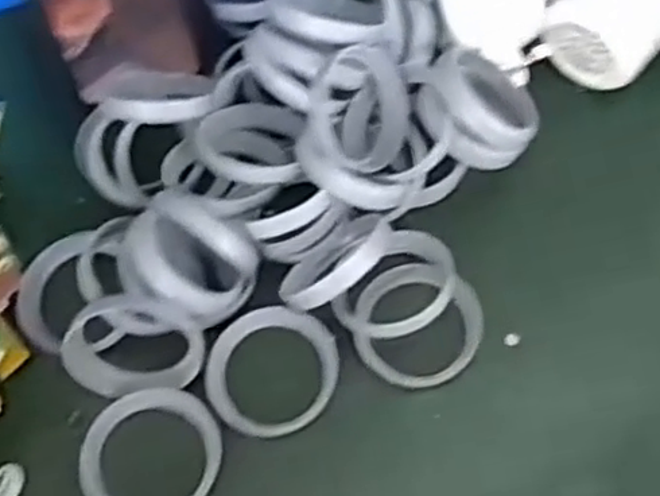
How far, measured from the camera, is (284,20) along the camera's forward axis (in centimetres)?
40.3

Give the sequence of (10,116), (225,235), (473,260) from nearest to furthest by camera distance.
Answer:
1. (225,235)
2. (473,260)
3. (10,116)

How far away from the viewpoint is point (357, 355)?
1.364 ft

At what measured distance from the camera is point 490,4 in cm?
44.8

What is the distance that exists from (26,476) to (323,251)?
0.559 ft

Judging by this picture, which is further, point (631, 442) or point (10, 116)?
point (10, 116)

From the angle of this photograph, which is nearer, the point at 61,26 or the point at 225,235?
the point at 225,235

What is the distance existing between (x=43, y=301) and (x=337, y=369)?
147 mm

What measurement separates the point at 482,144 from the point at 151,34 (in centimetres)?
19.0

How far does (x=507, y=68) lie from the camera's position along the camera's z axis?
45.1cm

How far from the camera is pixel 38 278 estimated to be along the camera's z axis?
1.408 ft

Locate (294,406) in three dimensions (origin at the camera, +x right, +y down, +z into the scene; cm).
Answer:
(-1.6, 7.3, 40.9)

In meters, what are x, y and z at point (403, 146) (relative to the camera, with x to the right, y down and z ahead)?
(0.037, -0.051, 0.428)

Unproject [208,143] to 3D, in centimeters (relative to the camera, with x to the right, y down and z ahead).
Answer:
(-5.9, -5.1, 42.2)

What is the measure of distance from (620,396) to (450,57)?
187 millimetres

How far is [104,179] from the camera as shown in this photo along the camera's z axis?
0.446 m

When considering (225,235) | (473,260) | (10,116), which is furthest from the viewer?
(10,116)

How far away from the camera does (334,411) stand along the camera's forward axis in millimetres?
410

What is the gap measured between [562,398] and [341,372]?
0.362 ft

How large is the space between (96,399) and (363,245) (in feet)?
0.473

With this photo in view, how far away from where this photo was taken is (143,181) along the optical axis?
1.452ft

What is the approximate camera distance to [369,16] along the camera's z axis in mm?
437

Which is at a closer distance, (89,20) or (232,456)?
(232,456)
